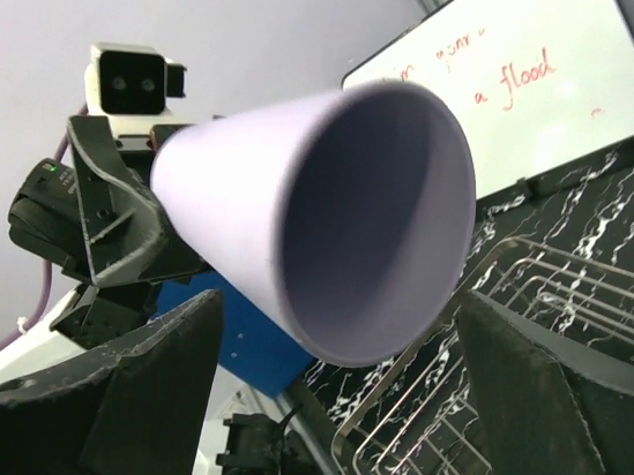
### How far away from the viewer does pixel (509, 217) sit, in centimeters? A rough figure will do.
68 cm.

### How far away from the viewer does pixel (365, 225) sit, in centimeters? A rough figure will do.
19 cm.

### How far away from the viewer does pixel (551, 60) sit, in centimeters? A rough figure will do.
61 cm.

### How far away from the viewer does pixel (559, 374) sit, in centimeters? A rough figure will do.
8 cm.

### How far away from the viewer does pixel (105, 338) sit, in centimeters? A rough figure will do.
38 cm.

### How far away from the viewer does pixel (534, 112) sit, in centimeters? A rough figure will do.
64 cm.

